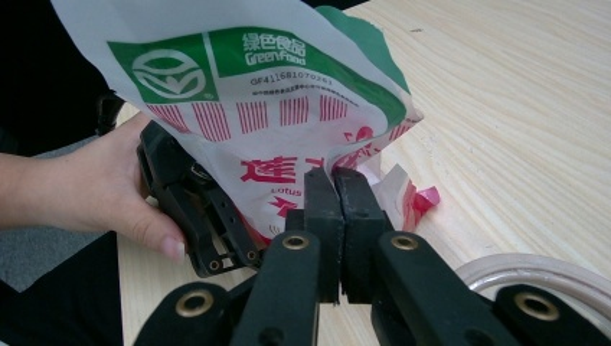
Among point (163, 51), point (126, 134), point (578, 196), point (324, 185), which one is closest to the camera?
point (163, 51)

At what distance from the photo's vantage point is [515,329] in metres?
0.052

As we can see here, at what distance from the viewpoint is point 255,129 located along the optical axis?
0.320 ft

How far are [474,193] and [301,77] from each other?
0.662 ft

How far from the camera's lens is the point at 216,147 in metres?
0.103

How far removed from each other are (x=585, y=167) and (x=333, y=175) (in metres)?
0.236

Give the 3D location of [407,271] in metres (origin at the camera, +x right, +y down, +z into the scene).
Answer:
(0.020, 0.019, 0.061)

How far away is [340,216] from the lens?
3.14 inches

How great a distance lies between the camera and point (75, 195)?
190 mm

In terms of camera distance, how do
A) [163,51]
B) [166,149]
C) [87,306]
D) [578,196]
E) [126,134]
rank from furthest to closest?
[87,306] > [578,196] > [126,134] > [166,149] > [163,51]

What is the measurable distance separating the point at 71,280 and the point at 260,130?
1.295 ft

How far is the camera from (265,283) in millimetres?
58

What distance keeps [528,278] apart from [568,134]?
0.143 meters

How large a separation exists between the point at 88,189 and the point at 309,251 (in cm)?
17.9

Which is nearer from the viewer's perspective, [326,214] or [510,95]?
[326,214]

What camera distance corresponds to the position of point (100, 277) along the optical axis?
36.0cm

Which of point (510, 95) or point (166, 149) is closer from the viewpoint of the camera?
point (166, 149)

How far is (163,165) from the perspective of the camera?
0.558ft

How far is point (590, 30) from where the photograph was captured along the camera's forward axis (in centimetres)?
33.6

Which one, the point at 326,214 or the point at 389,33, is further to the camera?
the point at 389,33

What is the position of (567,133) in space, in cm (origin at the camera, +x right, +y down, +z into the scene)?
(21.7, -3.3, 25.8)

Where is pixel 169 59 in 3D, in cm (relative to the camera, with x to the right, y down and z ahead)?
(-3.4, -2.8, 7.8)

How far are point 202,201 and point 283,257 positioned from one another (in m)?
0.131
